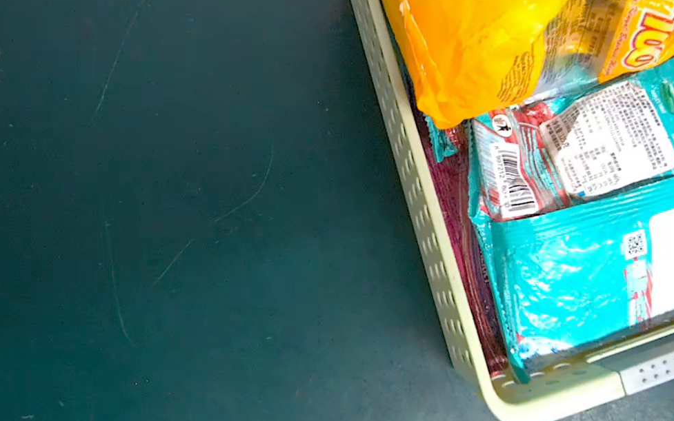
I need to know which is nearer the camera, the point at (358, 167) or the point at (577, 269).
point at (577, 269)

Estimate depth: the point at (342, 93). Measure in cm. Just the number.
31.0

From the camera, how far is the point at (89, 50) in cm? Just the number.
31.0

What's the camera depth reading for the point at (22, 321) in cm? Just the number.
28.0

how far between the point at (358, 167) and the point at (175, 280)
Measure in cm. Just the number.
12.9

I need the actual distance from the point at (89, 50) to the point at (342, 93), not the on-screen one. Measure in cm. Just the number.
16.1

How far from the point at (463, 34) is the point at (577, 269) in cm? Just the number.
11.9

